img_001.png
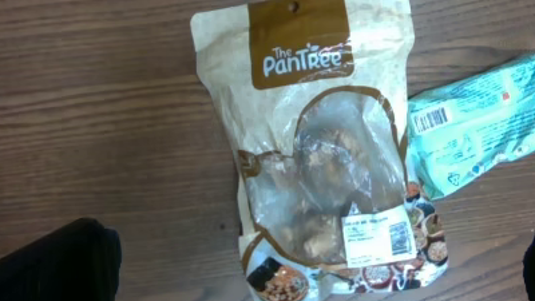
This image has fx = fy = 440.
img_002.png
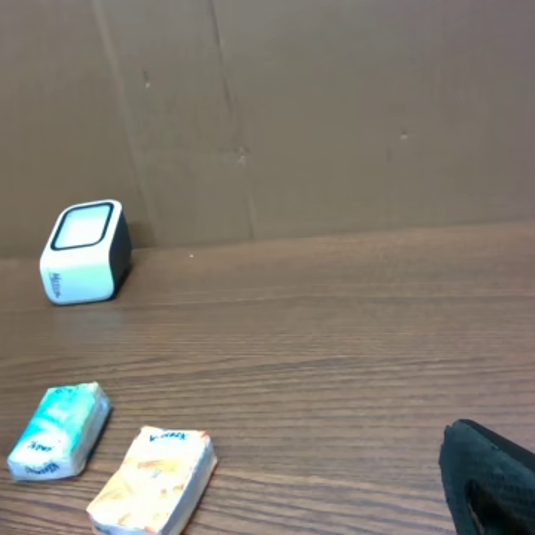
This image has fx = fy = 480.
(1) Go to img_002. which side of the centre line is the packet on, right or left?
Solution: left
